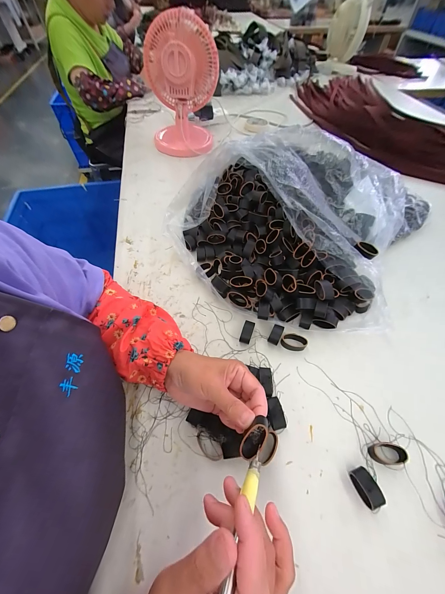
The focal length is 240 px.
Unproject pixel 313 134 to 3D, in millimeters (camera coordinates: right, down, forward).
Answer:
(178, -316, 464)

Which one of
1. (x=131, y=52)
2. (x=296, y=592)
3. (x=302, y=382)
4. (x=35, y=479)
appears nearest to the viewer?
(x=35, y=479)

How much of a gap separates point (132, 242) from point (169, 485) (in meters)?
0.439

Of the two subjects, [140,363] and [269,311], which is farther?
[269,311]

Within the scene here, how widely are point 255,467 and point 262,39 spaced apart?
146.9 centimetres

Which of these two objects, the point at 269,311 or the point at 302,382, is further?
the point at 269,311

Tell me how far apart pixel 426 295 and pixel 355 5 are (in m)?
1.371

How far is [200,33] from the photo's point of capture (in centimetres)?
61.6

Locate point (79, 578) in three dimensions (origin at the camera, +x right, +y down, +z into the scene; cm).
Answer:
(-12.0, 23.6, 19.7)

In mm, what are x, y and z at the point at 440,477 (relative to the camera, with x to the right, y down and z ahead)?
(267, 221, 290)

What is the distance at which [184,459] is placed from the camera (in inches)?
11.88

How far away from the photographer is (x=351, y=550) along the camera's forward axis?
25.4cm

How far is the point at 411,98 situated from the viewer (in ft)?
3.309

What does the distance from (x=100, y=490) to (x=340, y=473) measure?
275 millimetres

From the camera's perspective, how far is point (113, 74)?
929 millimetres

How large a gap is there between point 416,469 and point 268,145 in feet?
1.792

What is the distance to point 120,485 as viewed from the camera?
0.266 m

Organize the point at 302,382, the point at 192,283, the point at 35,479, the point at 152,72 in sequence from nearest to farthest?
1. the point at 35,479
2. the point at 302,382
3. the point at 192,283
4. the point at 152,72

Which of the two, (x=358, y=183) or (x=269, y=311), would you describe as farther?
(x=358, y=183)

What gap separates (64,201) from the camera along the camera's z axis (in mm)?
1174

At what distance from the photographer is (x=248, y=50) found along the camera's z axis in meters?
1.058

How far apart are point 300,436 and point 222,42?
145.7 centimetres

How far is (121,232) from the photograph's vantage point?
532mm
